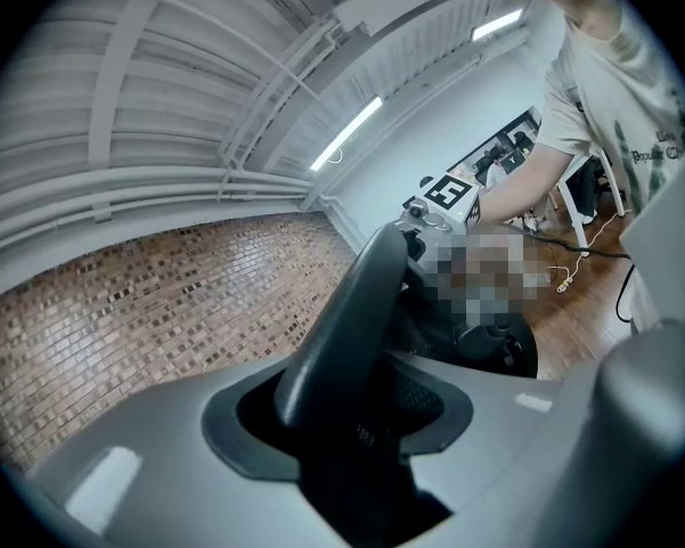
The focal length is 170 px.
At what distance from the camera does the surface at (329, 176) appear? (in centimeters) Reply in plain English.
Seen from the camera, the surface at (329, 176) lies at a depth of 263 cm.
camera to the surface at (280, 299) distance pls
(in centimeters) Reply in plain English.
The distance between the lens and the surface at (280, 299) is 172 cm.
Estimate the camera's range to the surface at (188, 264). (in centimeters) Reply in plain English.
From the viewpoint of this photo, the surface at (188, 264) is 114 cm away.
